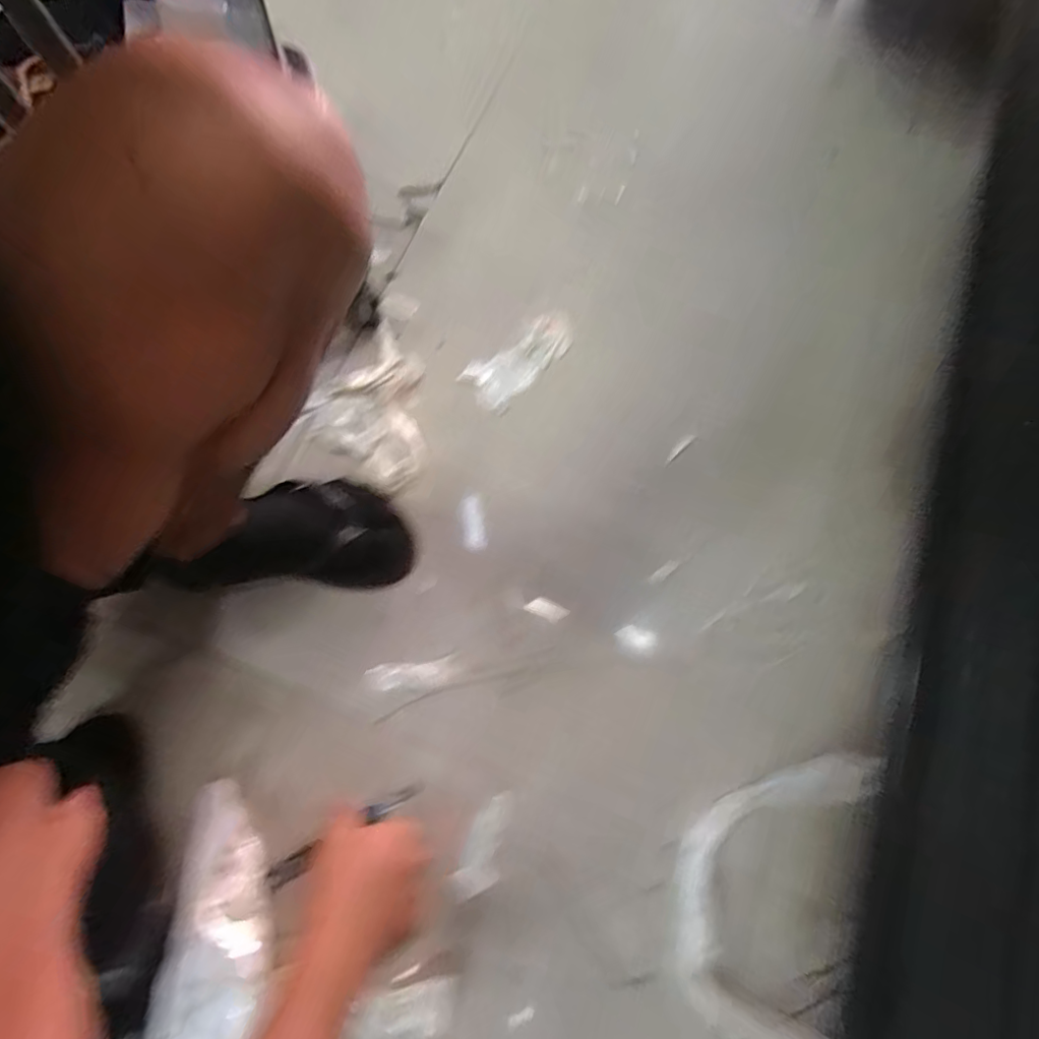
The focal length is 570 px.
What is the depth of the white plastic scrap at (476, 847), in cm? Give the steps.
Endpoints: (508, 791), (464, 902)
Real size ≈ 10.9 cm
Apparent size = √((508 - 464)² + (902 - 791)²) = 119 px
Depth = focal length · real size / apparent size = 570 · 10.9 / 119 = 52.2 cm
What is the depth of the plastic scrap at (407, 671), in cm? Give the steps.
Endpoints: (365, 681), (461, 670)
Real size ≈ 9.8 cm
Apparent size = √((461 - 365)² + (681 - 670)²) = 97 px
Depth = focal length · real size / apparent size = 570 · 9.8 / 97 = 57.6 cm
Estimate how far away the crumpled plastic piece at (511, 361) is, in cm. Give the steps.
Endpoints: (475, 398), (566, 317)
Real size ≈ 15.1 cm
Apparent size = √((566 - 475)² + (398 - 317)²) = 122 px
Depth = focal length · real size / apparent size = 570 · 15.1 / 122 = 70.5 cm
